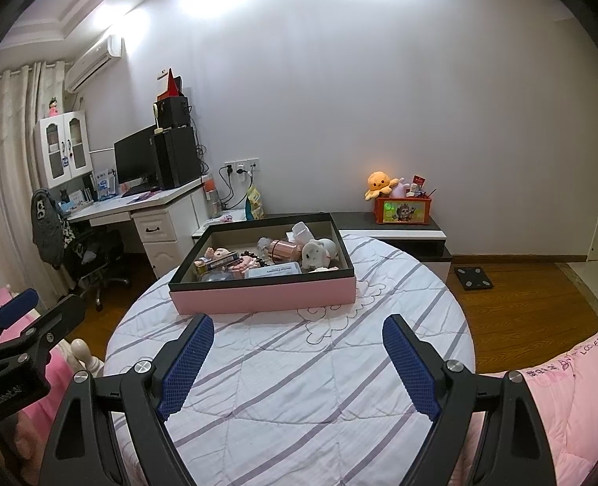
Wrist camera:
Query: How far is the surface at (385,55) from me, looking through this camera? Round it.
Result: 4 feet
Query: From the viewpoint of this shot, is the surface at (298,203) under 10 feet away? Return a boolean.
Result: true
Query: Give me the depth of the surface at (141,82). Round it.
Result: 4 feet
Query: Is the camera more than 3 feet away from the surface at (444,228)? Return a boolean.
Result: true
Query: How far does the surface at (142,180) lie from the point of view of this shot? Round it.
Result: 5 feet
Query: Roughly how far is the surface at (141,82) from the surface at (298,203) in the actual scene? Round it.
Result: 5 feet
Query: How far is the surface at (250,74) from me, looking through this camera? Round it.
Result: 4 feet
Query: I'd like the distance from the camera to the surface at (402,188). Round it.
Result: 4 feet
